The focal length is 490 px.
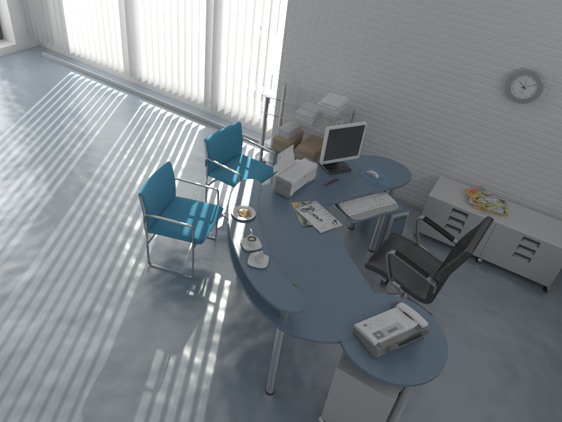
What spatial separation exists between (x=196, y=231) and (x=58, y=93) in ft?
11.7

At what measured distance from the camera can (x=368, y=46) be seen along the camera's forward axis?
4.51 m

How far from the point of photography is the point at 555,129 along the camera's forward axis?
4040 mm

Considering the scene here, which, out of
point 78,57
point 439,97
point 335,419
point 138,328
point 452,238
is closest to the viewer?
point 335,419

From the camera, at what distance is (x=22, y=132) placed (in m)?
5.32

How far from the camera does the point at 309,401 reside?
10.4 ft

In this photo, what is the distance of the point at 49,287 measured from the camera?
12.1ft

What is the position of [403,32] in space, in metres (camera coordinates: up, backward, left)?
(1.57, -4.29, -1.08)

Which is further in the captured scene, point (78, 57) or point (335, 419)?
point (78, 57)

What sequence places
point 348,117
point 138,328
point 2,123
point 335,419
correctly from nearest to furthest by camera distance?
1. point 335,419
2. point 138,328
3. point 348,117
4. point 2,123

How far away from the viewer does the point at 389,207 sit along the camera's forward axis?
3.79 meters

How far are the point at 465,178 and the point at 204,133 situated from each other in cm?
295

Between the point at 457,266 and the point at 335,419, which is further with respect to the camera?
the point at 457,266

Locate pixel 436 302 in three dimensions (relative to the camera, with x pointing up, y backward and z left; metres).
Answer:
(-0.76, -4.03, -1.29)

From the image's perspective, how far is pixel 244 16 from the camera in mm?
5205

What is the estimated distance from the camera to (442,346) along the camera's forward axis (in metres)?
2.71

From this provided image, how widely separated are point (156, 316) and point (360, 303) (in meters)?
1.56

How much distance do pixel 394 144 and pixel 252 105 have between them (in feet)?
5.89

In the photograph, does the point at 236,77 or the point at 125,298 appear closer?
the point at 125,298

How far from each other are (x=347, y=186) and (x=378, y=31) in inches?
61.4

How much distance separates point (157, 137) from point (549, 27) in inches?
156

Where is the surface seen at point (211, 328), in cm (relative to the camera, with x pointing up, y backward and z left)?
(-86, -355, 51)

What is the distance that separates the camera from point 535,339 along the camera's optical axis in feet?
12.6
